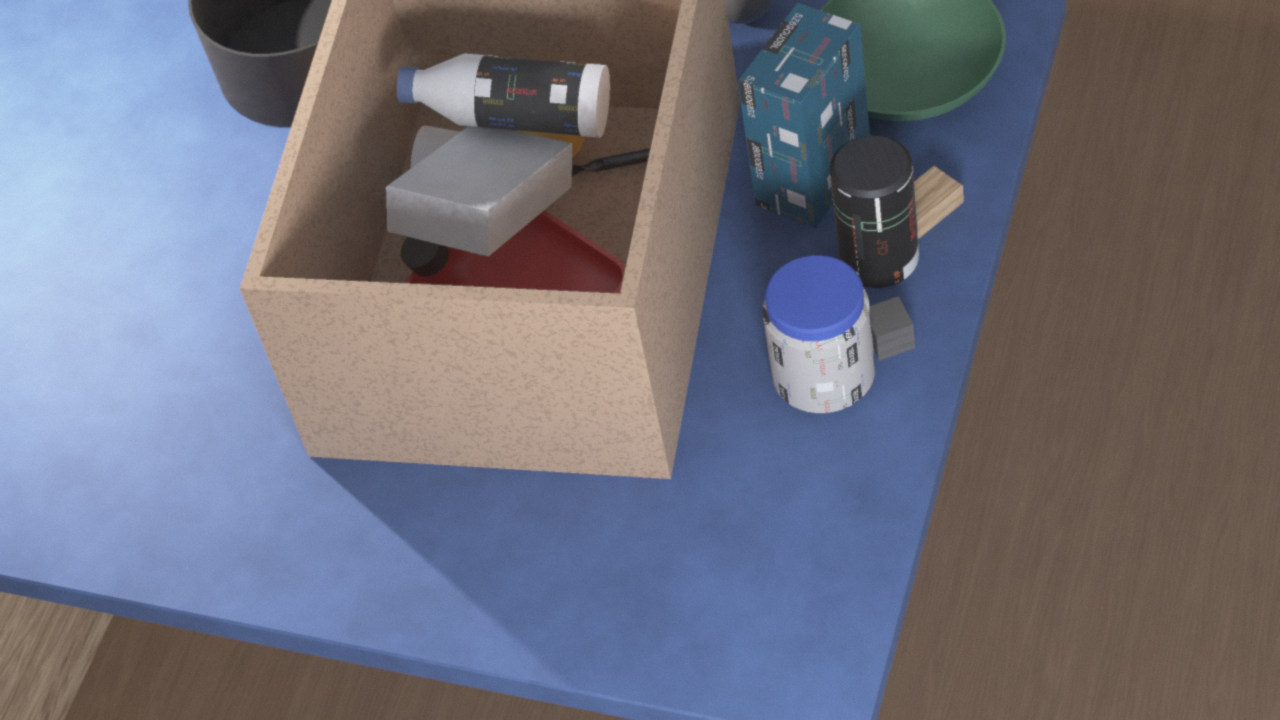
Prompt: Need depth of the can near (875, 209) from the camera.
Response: 2.00 meters

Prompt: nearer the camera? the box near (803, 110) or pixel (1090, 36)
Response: the box near (803, 110)

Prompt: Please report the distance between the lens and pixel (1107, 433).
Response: 2.90 meters

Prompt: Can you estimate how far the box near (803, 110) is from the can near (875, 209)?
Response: 0.10 meters

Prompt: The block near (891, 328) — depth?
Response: 2.02 meters

